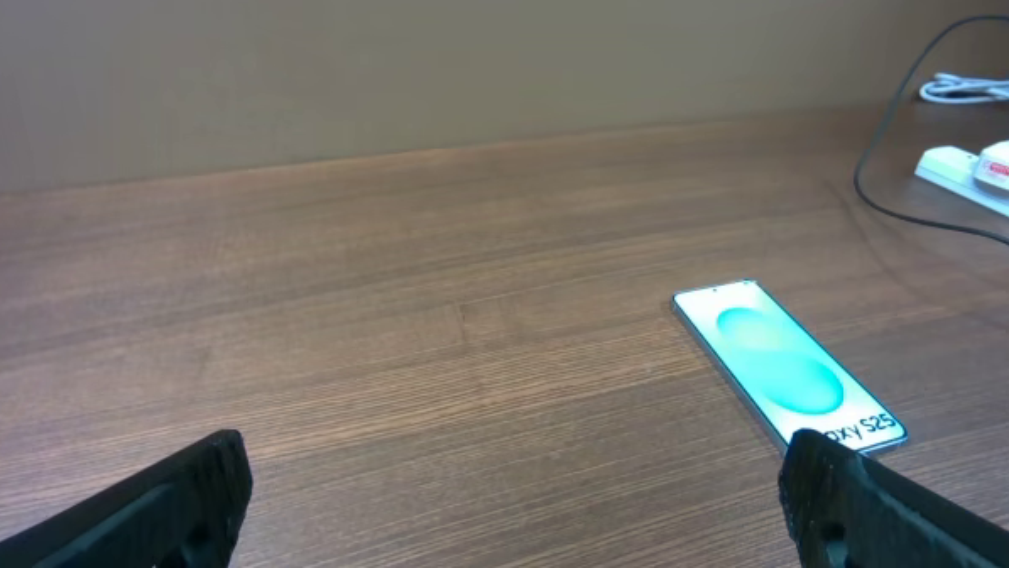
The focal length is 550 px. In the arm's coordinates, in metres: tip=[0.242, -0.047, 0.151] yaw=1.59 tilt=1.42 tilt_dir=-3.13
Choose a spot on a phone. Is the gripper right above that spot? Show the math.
Phone: at (795, 384)
Spot straight below the gripper: below the picture
Gap right in the picture: about 0.164 m
Gap up in the picture: about 0.165 m
Picture right, in the arm's axes = (cos(yaw), sin(yaw)) = (cos(1.59), sin(1.59)) = (-0.019, 1.000)
Picture up, in the arm's axes = (-sin(yaw), cos(yaw)) = (-1.000, -0.019)
Move = gap right * picture right + gap up * picture up = 0.164 * (-0.019, 1.000) + 0.165 * (-1.000, -0.019) = (-0.168, 0.161) m
Goal = tip + move = (0.242, -0.047) + (-0.168, 0.161) = (0.074, 0.114) m
Length of the move = sqrt((-0.168)^2 + 0.161^2) = 0.233 m
Lined up (within 0.02 m)? 0.233 >= 0.02, so no
